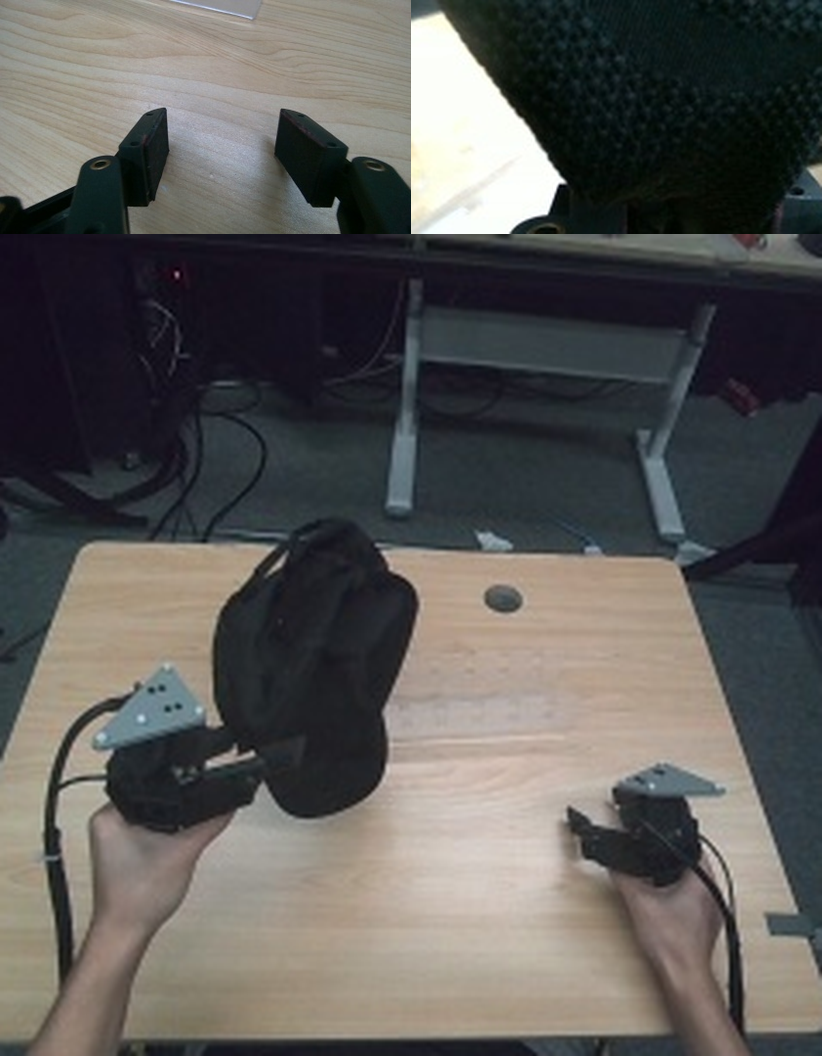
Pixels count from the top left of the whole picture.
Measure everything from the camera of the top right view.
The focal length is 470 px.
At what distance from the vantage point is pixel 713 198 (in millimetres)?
67

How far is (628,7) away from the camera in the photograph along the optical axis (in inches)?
2.00

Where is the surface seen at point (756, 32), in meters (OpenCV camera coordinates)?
(0.016, -0.010, 0.053)

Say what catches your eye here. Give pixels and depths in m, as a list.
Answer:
- bag [640, 37]: 0.052 m

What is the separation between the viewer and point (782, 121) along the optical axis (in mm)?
58

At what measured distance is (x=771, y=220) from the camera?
2.93 inches

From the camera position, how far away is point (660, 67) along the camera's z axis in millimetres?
53

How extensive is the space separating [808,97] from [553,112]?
0.03m

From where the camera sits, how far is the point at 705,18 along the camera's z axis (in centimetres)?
5.2

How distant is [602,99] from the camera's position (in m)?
0.05

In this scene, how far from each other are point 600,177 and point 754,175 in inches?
0.85

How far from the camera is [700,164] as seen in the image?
60 mm

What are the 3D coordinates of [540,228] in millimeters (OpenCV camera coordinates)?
(-13, 19, 77)
